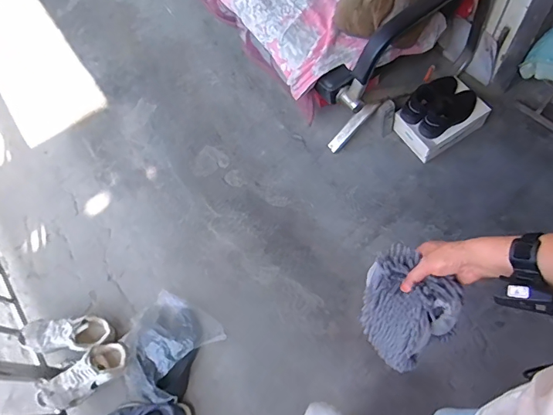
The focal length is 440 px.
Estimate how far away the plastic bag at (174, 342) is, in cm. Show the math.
Edge pixels: (204, 312), (132, 399)
True size ≈ 36.7 cm
Apparent size = √((204 − 132)² + (399 − 312)²) = 113 px
Depth = focal length × true size / apparent size = 440 × 36.7 / 113 = 142.9 cm
